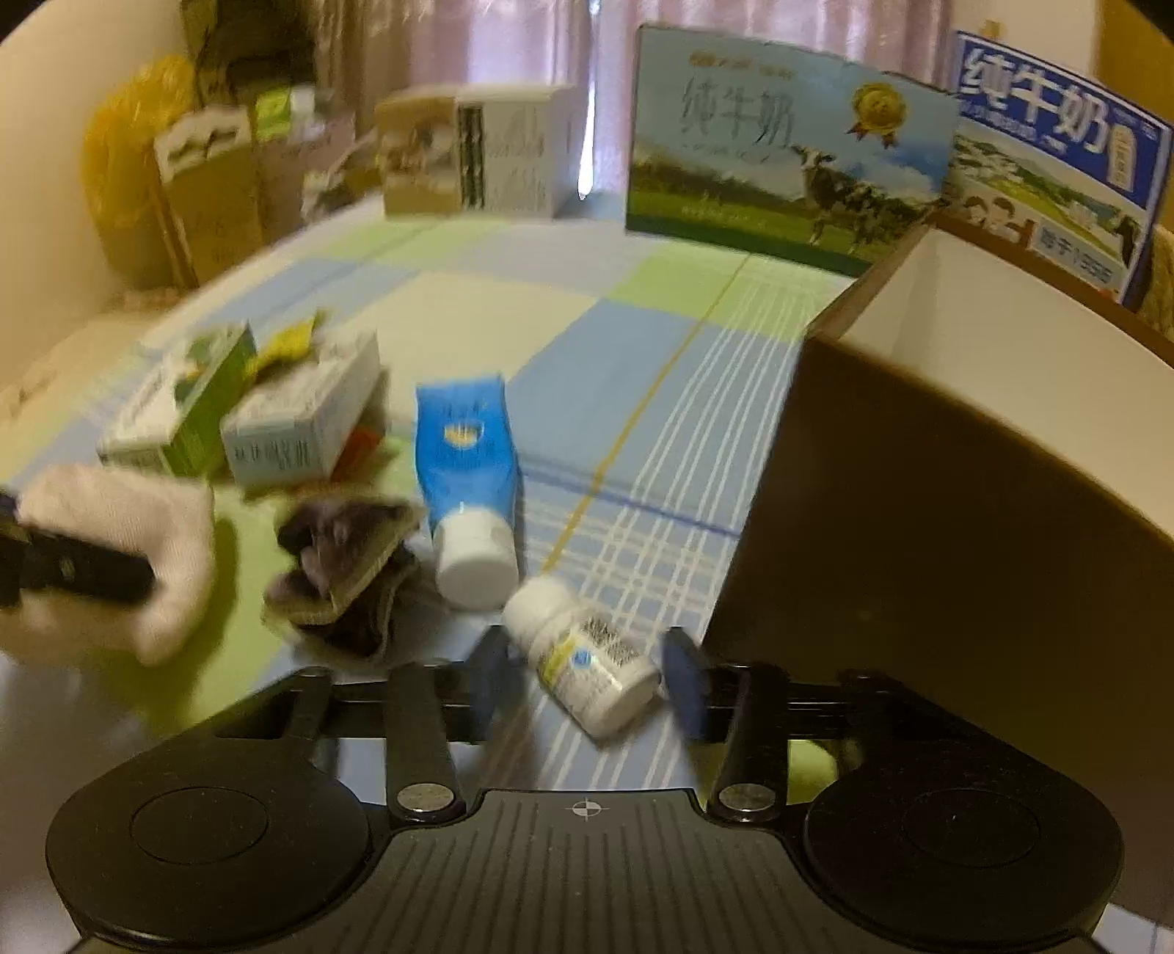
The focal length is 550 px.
Operator: Tell me how long the small white pill bottle is, end to end. (Unit: centimetres) Just the number.
Robot: 5.1
Operator: will need to grip the small white pill bottle, how wide is it
(Unit: centimetres) Just the number.
Robot: 2.6
Operator: From the camera, how far is the cardboard box near (287, 432)? (Unit: centimetres) Just the number.
Robot: 17.1
Operator: Could you figure out which of the brown box near (960, 521) and the cloth near (161, 518) is farther away?
Robot: cloth
Operator: dist the tube near (467, 459) to the cloth near (161, 518)? (Unit: centimetres) Just the number.
Robot: 12.7
